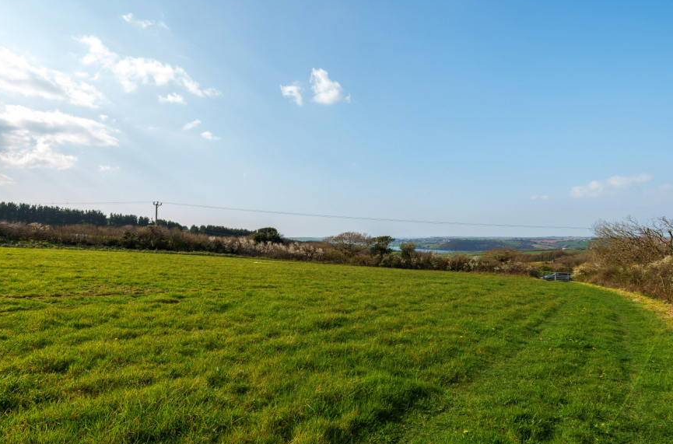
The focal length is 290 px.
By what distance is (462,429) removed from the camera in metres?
4.16

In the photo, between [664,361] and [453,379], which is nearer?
[453,379]

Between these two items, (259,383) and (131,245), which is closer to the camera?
(259,383)

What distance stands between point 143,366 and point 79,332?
2617mm

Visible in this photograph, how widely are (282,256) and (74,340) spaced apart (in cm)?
5189

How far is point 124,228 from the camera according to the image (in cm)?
5406

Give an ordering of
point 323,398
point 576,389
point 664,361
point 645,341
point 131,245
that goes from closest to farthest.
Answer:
point 323,398 < point 576,389 < point 664,361 < point 645,341 < point 131,245

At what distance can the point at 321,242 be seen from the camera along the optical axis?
59.5m

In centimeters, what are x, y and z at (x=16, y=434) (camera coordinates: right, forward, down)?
(-349, 305, 233)

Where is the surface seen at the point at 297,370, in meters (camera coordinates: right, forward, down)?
(-0.74, 5.36, 2.82)

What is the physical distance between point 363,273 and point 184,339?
71.7 ft

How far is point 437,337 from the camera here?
8.11 metres

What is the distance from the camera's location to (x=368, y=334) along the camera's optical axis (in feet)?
26.3

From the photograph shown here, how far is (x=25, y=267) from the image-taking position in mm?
14310

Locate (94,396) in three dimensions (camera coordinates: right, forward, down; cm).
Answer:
(-342, 396, 248)

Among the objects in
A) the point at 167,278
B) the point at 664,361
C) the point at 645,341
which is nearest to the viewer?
the point at 664,361

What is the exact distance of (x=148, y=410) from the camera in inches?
146

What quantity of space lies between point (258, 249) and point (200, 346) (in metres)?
54.4

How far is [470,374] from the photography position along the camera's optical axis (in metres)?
6.11

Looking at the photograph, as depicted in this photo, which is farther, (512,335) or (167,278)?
(167,278)

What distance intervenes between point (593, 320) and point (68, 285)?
830 inches

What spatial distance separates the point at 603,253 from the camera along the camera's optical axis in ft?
100

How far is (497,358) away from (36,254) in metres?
31.5
